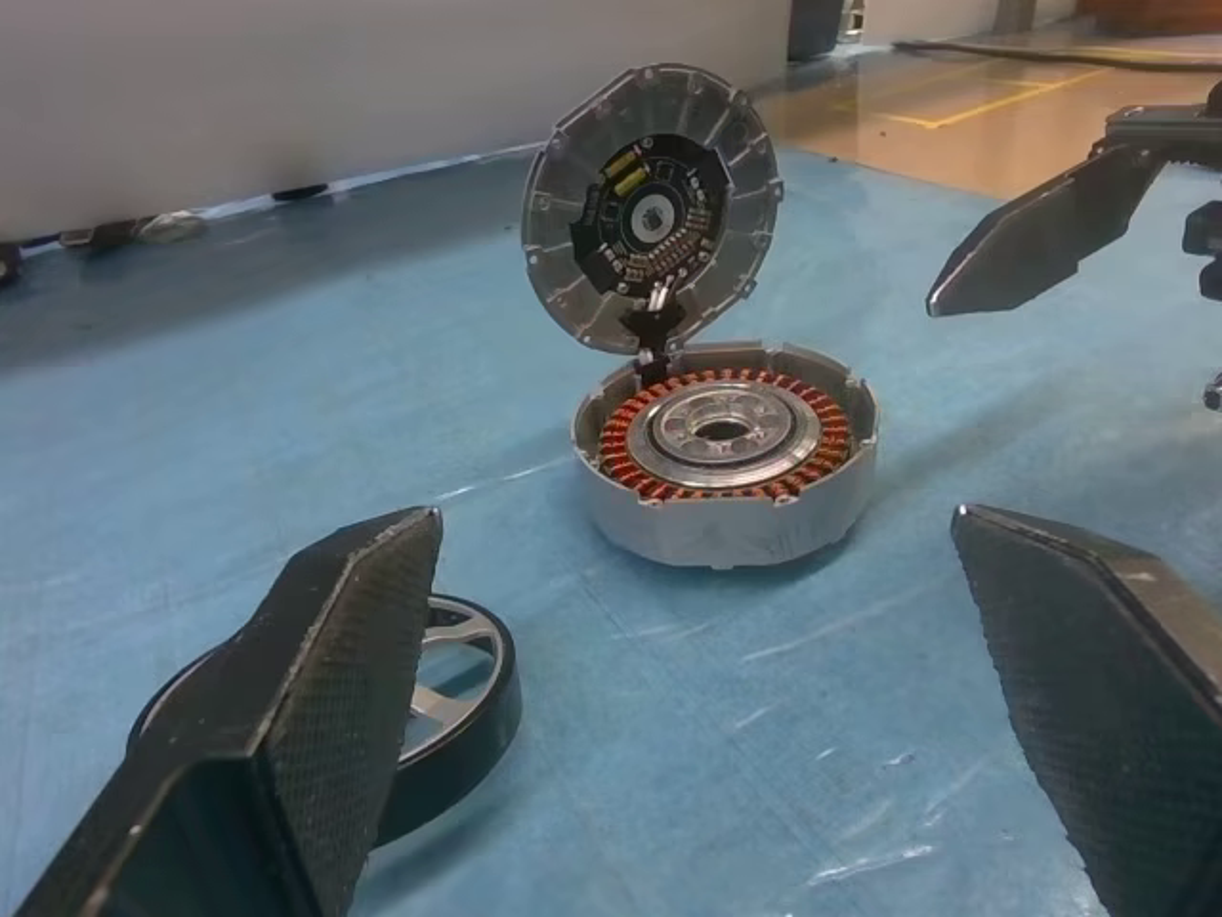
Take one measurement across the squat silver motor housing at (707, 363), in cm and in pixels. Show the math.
True size ≈ 14.8 cm
Edges: (632, 72), (760, 564)
Apparent size = √((760 - 632)² + (564 - 72)²) = 508 px
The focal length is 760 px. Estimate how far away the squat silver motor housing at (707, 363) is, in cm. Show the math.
Distance = focal length × true size / apparent size = 760 × 14.8 / 508 = 22.1 cm
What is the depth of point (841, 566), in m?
0.220
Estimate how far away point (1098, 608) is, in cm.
7.1
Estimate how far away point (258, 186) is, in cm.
65.2
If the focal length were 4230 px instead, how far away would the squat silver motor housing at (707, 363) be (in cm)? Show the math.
Distance = focal length × true size / apparent size = 4230 × 14.8 / 508 = 123.2 cm
